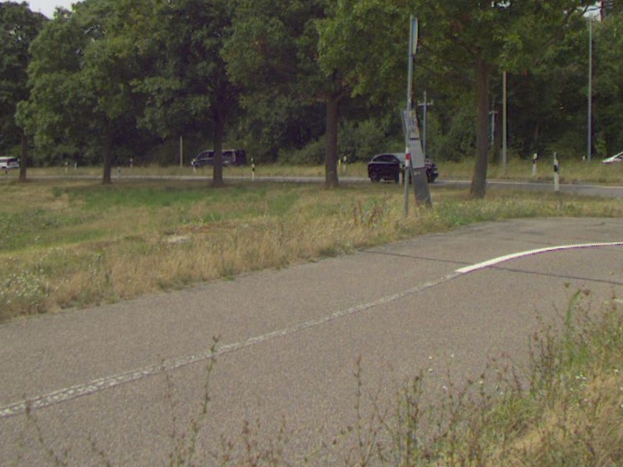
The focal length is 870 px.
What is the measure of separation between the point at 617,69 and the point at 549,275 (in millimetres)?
59643

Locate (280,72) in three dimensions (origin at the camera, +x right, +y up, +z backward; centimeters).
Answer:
(-138, 684, -3799)

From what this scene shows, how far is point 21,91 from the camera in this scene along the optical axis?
206ft

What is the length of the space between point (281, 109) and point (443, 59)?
157ft

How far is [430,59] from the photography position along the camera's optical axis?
3083 cm

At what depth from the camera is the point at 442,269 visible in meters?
9.38

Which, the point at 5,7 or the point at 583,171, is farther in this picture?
the point at 5,7

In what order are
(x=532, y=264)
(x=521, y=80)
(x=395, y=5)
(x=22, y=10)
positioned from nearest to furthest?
(x=532, y=264)
(x=395, y=5)
(x=521, y=80)
(x=22, y=10)

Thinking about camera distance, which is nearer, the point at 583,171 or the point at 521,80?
the point at 583,171

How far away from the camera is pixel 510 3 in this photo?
80.9 ft

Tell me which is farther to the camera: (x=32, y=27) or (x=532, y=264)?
(x=32, y=27)

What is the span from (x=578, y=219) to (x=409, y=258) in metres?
8.57

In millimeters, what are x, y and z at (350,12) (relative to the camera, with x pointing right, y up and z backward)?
(1096, 6087, -24738)

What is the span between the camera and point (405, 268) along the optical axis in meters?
9.38

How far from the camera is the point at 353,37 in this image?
25.9 m

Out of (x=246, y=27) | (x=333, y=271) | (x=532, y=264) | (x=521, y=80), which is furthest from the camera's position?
(x=521, y=80)

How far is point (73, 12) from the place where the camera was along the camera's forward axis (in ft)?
189

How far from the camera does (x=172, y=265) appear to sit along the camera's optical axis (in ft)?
27.8

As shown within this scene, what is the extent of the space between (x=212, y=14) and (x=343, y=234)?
1269 inches

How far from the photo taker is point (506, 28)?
75.9 feet

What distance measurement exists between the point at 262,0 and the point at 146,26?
454 inches

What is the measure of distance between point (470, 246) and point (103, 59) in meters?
35.2

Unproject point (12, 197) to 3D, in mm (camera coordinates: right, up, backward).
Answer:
(-18222, 2021, -51271)
